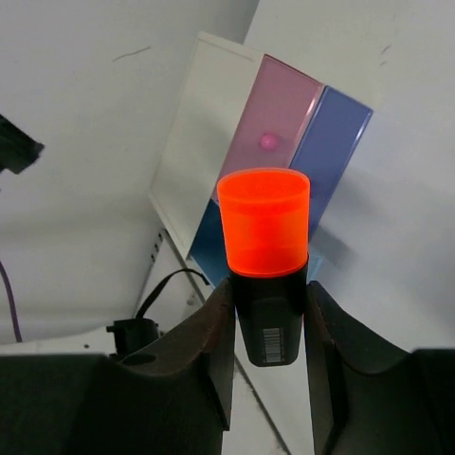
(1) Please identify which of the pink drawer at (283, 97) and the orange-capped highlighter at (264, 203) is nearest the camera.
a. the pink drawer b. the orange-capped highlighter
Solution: b. the orange-capped highlighter
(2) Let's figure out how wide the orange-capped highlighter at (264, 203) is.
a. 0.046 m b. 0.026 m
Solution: b. 0.026 m
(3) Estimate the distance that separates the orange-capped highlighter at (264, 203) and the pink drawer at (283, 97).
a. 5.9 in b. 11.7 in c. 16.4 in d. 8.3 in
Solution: b. 11.7 in
